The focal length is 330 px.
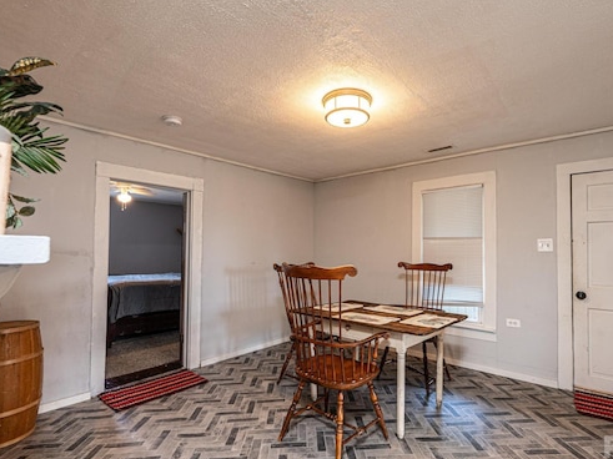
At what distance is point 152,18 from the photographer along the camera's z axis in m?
1.67

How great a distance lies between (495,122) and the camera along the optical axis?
2750 millimetres

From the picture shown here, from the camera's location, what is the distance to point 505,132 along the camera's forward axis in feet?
9.75

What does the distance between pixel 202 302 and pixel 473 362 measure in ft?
10.1

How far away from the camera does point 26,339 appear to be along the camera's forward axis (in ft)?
8.01

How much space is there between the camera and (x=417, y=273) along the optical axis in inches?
153

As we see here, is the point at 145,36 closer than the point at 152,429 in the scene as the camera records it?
Yes

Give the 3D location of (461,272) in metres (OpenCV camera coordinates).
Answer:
(1.76, 0.49, 3.61)

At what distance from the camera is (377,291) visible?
4.32 metres

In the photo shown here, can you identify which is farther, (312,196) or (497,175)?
(312,196)

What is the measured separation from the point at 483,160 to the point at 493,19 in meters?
2.21

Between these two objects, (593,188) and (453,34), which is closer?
(453,34)

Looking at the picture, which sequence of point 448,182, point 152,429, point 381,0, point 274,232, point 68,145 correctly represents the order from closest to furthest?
point 381,0 → point 152,429 → point 68,145 → point 448,182 → point 274,232

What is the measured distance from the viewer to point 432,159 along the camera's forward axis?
3.84m

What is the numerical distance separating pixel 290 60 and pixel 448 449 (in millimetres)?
2617

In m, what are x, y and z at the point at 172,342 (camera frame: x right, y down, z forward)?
(-1.84, 1.59, 4.77)

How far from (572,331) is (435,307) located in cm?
129

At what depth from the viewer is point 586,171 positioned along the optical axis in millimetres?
2866

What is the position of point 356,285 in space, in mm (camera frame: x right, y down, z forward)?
(714, 780, 4559)

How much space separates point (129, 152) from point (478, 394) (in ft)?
13.0

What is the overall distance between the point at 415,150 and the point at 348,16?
2.21 m

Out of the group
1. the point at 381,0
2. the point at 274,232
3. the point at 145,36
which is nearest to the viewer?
the point at 381,0

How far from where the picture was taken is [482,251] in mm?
3473
